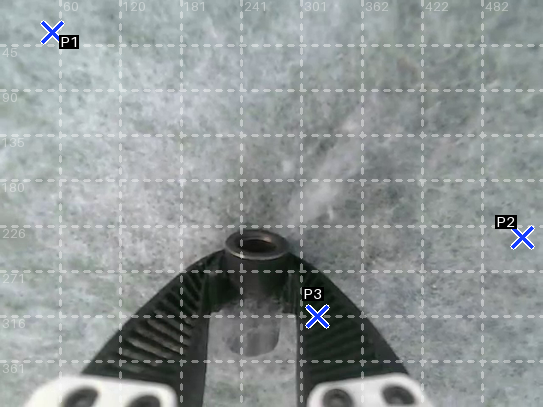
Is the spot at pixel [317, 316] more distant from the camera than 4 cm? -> yes
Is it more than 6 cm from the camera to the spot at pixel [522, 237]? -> yes
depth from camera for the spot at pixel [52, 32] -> roughly 9.8 cm
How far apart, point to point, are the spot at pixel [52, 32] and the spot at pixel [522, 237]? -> roughly 14.3 cm
